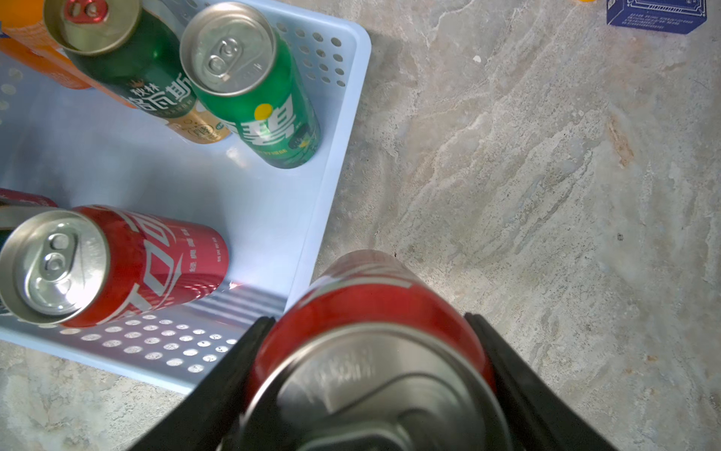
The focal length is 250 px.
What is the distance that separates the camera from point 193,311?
23.5 cm

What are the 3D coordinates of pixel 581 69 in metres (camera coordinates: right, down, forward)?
(0.257, -0.171, 0.302)

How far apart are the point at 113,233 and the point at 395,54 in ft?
0.984

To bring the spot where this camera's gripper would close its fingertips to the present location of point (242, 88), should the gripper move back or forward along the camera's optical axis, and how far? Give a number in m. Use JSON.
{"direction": "forward", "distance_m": 0.052}

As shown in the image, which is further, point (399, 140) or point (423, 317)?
point (399, 140)

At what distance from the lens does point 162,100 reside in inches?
7.18

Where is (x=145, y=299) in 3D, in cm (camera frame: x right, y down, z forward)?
(-14.0, 4.5, 16.1)

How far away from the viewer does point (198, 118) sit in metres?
0.213

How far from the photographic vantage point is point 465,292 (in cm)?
25.0

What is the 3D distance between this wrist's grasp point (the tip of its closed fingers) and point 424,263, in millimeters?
168

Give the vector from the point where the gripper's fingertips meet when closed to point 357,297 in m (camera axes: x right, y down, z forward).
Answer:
(-0.003, -0.032, -0.027)

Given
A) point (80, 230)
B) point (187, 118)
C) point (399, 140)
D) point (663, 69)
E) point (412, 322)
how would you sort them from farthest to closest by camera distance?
1. point (663, 69)
2. point (399, 140)
3. point (187, 118)
4. point (80, 230)
5. point (412, 322)

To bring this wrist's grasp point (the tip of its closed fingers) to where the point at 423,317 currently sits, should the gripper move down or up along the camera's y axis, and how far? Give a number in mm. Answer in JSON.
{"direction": "up", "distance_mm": 28}

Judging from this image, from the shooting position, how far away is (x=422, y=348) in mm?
60

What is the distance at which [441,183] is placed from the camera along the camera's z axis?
0.268 meters

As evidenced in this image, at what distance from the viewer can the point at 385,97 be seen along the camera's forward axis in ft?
0.923

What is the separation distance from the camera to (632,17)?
299 millimetres

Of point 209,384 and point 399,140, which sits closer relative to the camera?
point 209,384

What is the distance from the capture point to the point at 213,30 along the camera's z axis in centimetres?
14.9

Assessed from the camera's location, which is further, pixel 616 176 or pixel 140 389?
pixel 616 176

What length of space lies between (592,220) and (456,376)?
30.4cm

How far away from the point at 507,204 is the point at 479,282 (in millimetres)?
83

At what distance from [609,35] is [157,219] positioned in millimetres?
514

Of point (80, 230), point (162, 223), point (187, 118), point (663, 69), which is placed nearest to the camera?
point (80, 230)

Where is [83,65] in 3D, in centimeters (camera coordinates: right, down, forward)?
(-17.4, -9.0, 15.6)

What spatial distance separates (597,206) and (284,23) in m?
0.346

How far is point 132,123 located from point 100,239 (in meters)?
0.189
